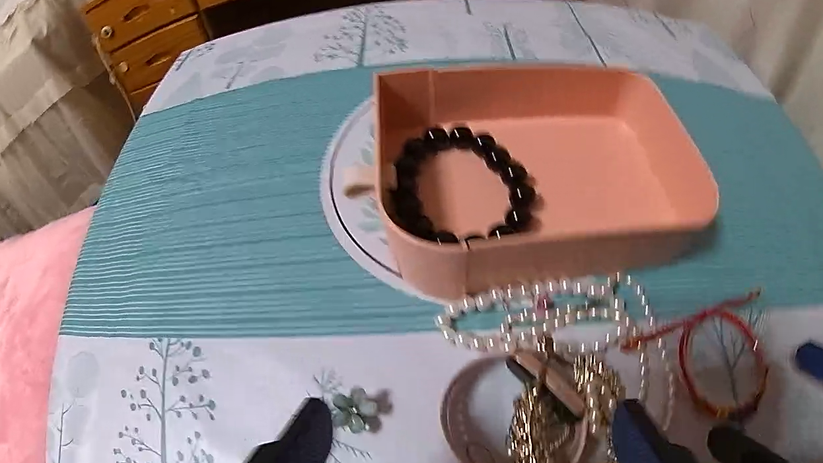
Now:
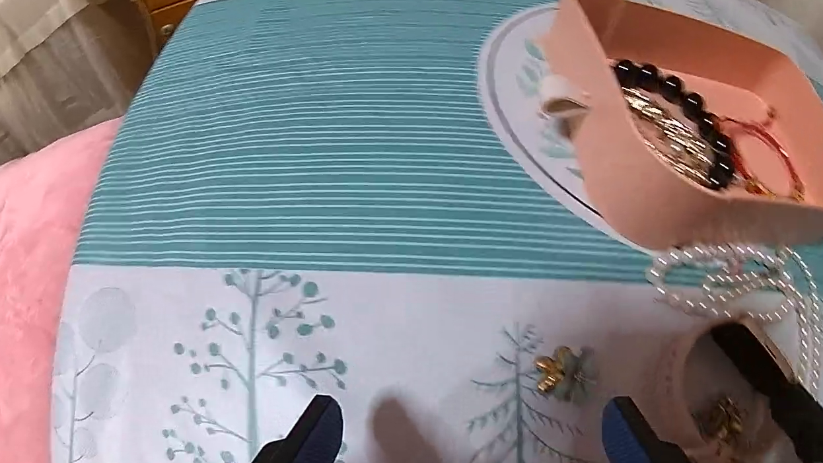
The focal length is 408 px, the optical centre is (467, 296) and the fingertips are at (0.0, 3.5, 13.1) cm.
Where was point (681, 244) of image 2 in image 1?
[475, 291]
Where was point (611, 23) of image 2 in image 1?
[431, 93]
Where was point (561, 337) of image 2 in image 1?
[357, 380]
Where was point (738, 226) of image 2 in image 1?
[546, 266]
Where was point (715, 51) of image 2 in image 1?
[547, 92]
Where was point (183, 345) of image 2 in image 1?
[126, 391]
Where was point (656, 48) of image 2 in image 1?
[486, 103]
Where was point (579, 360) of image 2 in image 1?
[371, 397]
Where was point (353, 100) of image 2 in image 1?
[233, 203]
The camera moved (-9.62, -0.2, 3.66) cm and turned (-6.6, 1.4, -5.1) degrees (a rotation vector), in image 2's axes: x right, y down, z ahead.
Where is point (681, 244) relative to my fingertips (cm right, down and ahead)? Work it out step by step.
Match in image 1: (475, 291)
Lens distortion: too large to triangulate
Depth ≈ 16.2 cm
Right of the camera ≈ 9.5 cm
Down from the camera ≈ -2.3 cm
Offset = (right, down, depth) − fingertips = (9.5, -2.3, 16.2) − (0.0, 3.5, 13.1) = (9.5, -5.8, 3.1) cm
If I closed now, would that point be between the fingertips? no
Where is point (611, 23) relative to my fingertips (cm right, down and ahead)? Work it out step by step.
Match in image 1: (431, 93)
Lens distortion: too large to triangulate
Depth ≈ 17.8 cm
Right of the camera ≈ 8.0 cm
Down from the camera ≈ -15.1 cm
Offset = (right, down, depth) − fingertips = (8.0, -15.1, 17.8) − (0.0, 3.5, 13.1) = (8.0, -18.6, 4.7) cm
If I closed now, would that point be between the fingertips? no
